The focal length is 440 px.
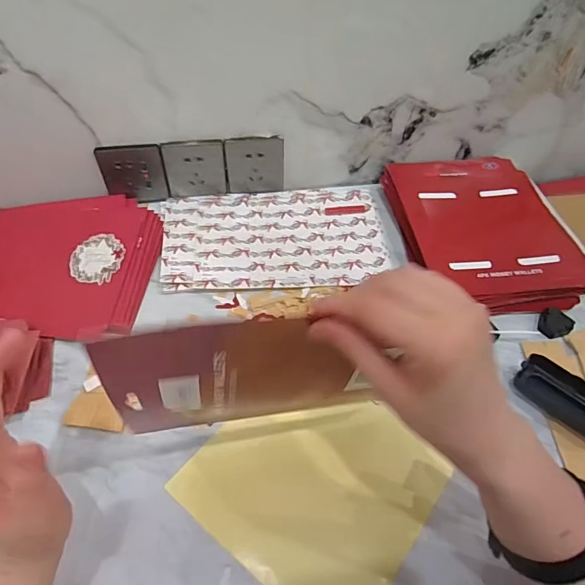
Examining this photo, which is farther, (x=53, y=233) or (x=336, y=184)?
(x=336, y=184)

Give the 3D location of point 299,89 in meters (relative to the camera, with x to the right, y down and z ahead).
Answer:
(0.010, -0.266, 0.582)

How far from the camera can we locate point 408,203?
2.040ft

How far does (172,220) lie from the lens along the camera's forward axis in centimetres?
63.1

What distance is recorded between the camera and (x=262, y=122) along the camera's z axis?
59.7 centimetres

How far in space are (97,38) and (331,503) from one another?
0.548 metres

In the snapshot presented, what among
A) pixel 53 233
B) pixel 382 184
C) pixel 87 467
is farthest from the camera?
pixel 382 184

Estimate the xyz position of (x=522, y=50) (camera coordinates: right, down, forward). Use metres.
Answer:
(0.309, -0.323, 0.586)

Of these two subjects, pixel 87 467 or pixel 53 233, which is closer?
pixel 87 467

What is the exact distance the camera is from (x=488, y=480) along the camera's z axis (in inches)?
9.65

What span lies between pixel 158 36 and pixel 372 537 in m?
0.571

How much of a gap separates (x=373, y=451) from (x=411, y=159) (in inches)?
18.25

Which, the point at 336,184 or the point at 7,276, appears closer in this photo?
the point at 7,276

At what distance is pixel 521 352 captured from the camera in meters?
0.522

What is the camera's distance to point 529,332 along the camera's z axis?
21.41 inches

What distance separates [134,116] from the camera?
56.8 centimetres

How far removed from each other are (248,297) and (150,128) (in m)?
0.258

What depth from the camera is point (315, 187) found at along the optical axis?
0.693 m

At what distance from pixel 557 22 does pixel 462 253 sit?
1.042 ft

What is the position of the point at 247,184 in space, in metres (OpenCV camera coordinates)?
(-0.067, -0.162, 0.666)

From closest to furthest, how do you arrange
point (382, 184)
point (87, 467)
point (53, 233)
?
point (87, 467) → point (53, 233) → point (382, 184)

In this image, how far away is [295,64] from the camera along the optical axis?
0.560 m

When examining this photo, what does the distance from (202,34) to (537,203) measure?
522 mm
